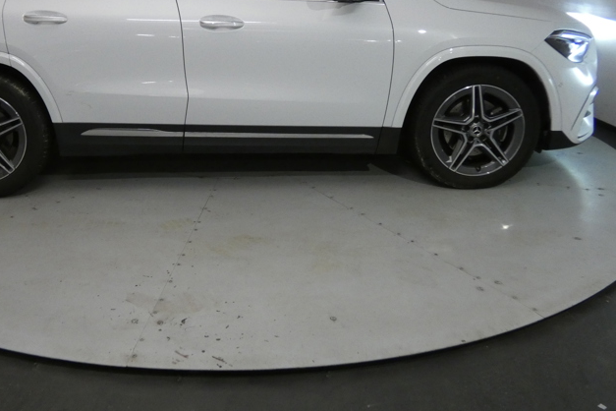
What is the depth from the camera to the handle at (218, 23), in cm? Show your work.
Edges: (199, 22), (243, 22)
Physical size across the line of sight: about 23.3 cm
Size in pixels = 243 - 199 = 44 px
Focal length: about 680 px
Depth = focal length * physical size / size in pixels = 680 * 23.3 / 44 = 360.1 cm
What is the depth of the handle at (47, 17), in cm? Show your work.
Edges: (22, 17), (67, 17)
Physical size across the line of sight: about 23.3 cm
Size in pixels = 67 - 22 = 45 px
Depth = focal length * physical size / size in pixels = 680 * 23.3 / 45 = 352.1 cm
